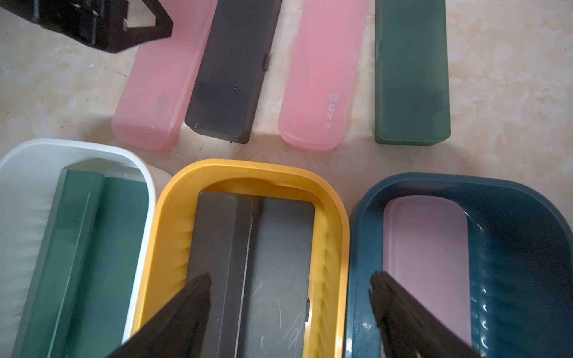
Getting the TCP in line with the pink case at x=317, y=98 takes 2.8 cm to the right and 5.9 cm up.
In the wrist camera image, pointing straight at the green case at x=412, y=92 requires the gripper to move up.
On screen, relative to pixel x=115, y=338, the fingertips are higher.
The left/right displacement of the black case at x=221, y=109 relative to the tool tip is 8.1 cm to the left.
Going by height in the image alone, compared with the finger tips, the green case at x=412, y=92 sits higher.
